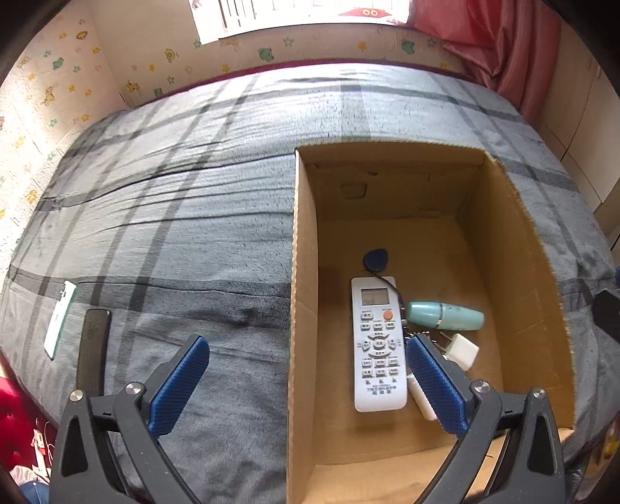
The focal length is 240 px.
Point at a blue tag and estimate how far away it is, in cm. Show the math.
Location: (376, 258)
Opposite edges: (362, 263), (388, 259)
Apparent size = √((388 − 362)² + (263 − 259)²) = 26 px
Real size ≈ 3.0 cm
Depth = focal length × real size ÷ apparent size = 240 × 3.0 ÷ 26 = 27.7 cm
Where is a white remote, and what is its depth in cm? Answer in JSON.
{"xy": [378, 343], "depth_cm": 20.4}
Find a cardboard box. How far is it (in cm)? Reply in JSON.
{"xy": [300, 295], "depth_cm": 15.3}
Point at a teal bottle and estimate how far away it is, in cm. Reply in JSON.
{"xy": [446, 316], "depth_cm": 20.0}
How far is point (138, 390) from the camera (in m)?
0.060
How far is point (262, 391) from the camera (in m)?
0.209
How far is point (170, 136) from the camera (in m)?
0.509
